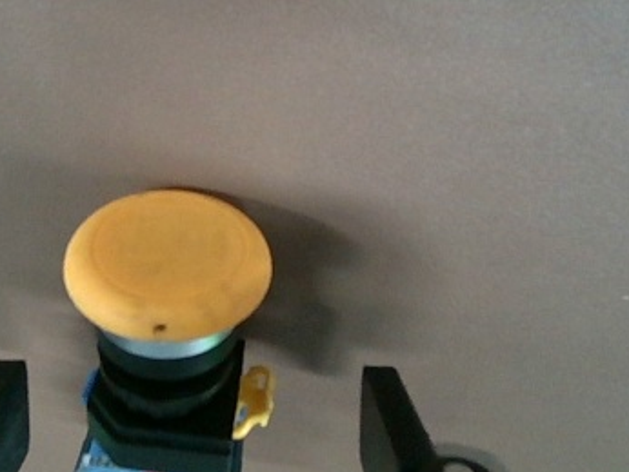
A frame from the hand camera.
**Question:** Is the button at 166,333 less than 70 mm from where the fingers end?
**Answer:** Yes.

